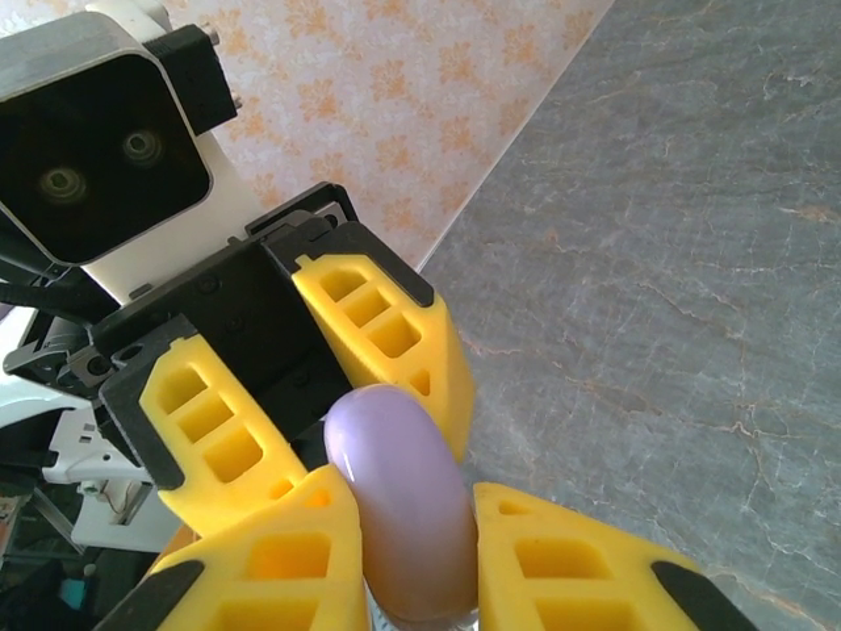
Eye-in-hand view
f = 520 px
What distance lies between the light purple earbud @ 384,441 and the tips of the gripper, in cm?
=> 1.8 cm.
